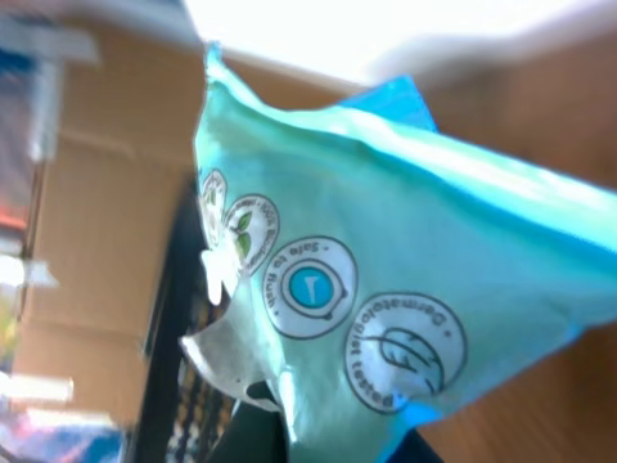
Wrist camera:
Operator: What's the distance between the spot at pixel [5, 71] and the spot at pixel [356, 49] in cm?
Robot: ~64.3 centimeters
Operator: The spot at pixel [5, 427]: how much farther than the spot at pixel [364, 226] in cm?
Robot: ~80.1 centimeters
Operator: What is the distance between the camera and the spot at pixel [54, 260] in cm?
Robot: ~83.0 centimeters
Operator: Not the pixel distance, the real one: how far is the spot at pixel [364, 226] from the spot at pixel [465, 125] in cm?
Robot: ~42.1 centimeters
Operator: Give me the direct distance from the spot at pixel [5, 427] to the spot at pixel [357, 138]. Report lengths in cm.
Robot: ~111.6 centimeters
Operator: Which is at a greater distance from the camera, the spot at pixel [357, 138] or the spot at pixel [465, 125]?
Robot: the spot at pixel [465, 125]
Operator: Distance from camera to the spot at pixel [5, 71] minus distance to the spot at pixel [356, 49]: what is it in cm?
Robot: ~18.1 centimeters
